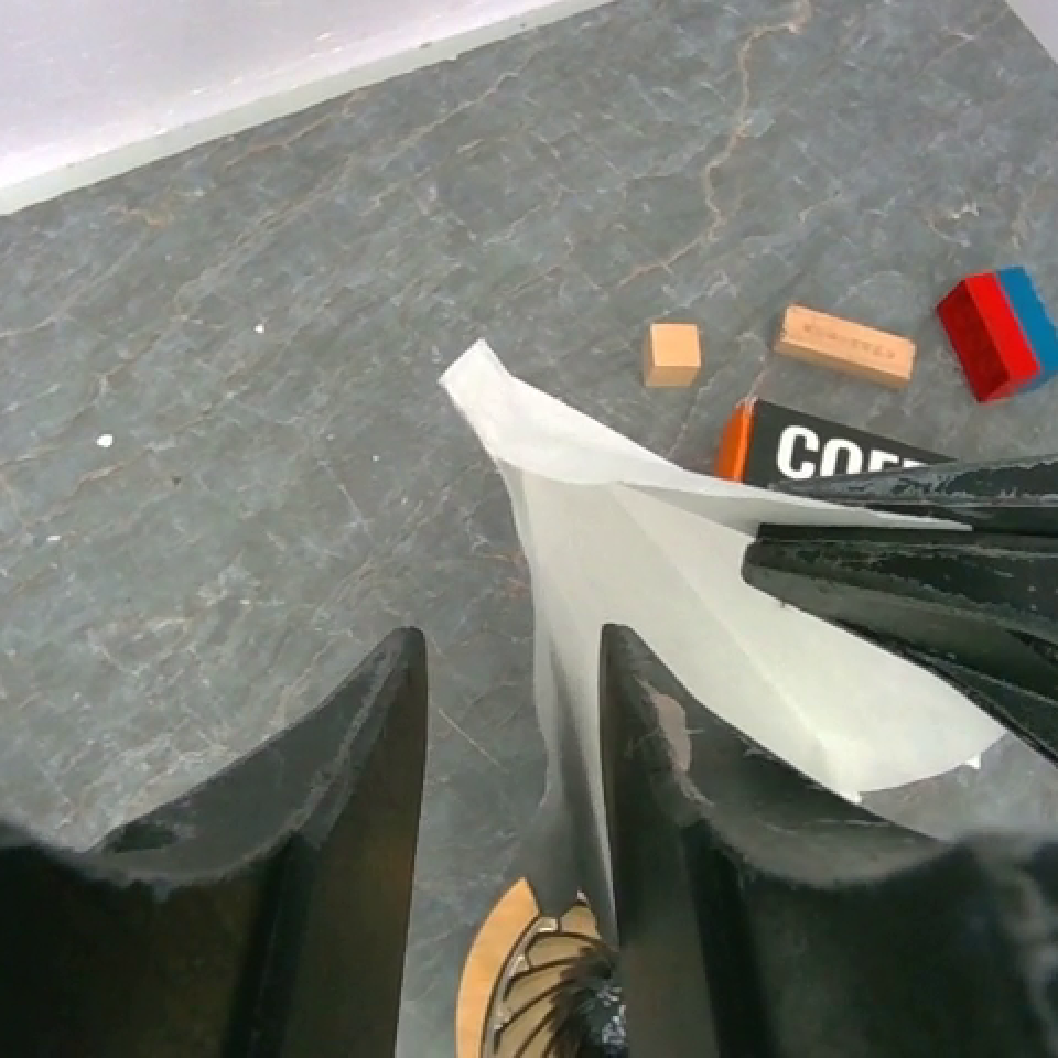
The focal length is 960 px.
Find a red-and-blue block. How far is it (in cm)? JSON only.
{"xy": [999, 331], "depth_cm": 51.2}
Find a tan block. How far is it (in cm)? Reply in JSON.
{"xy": [845, 344], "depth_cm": 52.0}
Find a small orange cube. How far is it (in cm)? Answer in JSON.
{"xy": [673, 353], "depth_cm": 49.7}
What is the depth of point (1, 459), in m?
0.472
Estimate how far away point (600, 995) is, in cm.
32.9
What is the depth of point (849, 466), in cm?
45.3
